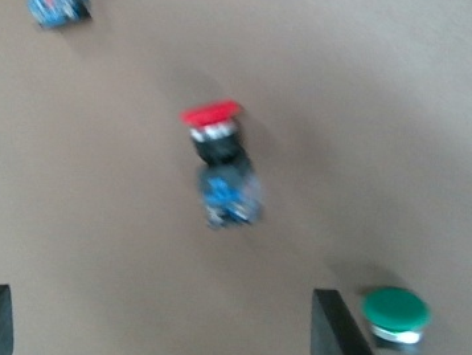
how far do I still have to push forward to be even with the round green cap at [395, 310]
Roughly is fine.

14cm.

My fingers vs the round green cap at [395, 310]: how far apart, left to right? Roughly is fine.

Right: 13cm.

What is the up/down distance the TCP must travel in the tool frame to align with the round green cap at [395, 310]? Roughly is fine.

Down: 8cm.

